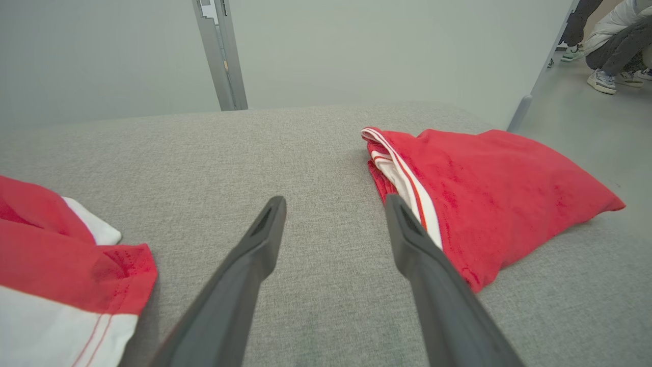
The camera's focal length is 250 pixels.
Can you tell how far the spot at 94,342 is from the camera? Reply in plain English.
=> It's roughly 10.9 centimetres from the lens.
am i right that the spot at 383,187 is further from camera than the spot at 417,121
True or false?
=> False
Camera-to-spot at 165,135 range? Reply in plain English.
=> The spot at 165,135 sits about 31.9 centimetres away.
